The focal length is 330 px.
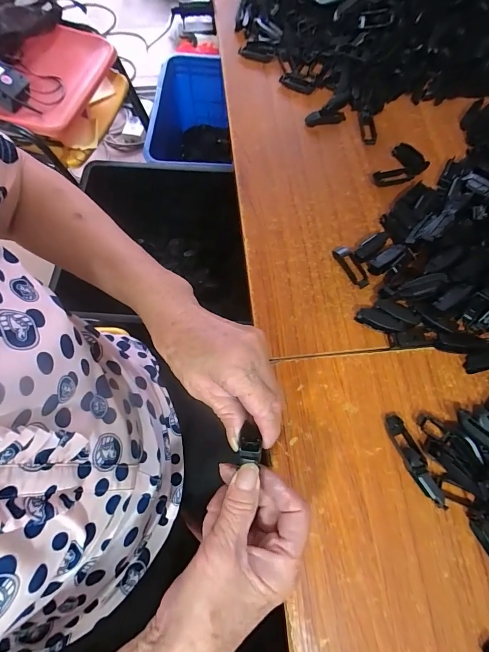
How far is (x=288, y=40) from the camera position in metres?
0.526

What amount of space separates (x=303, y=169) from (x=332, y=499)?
0.399m

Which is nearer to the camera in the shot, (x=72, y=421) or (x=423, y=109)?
(x=72, y=421)

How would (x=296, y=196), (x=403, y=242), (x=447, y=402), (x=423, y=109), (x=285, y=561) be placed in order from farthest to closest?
(x=423, y=109) > (x=296, y=196) > (x=403, y=242) > (x=447, y=402) > (x=285, y=561)

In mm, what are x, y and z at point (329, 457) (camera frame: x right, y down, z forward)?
(83, 128, 325)

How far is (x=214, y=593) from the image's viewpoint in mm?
190

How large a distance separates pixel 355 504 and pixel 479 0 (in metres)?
0.689

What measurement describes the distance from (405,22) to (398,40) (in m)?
0.025

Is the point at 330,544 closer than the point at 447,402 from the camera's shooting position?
Yes

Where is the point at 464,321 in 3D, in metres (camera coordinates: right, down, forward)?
(0.236, -0.005, 0.358)

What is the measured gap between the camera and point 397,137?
0.468m

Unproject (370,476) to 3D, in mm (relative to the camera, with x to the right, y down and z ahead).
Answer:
(120, 143, 318)

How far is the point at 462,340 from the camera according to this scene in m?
0.353

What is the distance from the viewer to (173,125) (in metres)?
1.168

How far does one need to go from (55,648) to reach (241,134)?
2.067 feet

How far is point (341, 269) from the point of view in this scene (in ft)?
1.302

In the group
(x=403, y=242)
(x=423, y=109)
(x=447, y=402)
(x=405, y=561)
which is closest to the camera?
(x=405, y=561)

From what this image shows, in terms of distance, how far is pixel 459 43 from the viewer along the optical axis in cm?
47.6

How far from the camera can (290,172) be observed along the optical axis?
45.0 cm

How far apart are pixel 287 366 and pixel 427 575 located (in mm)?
219

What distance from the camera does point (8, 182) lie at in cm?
25.3

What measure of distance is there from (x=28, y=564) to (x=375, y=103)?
0.633 m

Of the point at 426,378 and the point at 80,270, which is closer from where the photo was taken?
the point at 80,270
